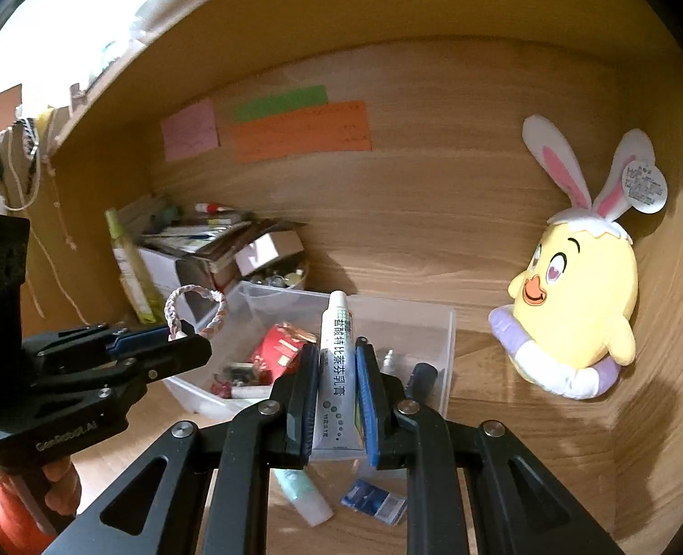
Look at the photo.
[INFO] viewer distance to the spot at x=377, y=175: 329 millimetres
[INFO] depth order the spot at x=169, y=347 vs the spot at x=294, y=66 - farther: the spot at x=294, y=66
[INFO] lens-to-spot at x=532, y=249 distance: 295 millimetres
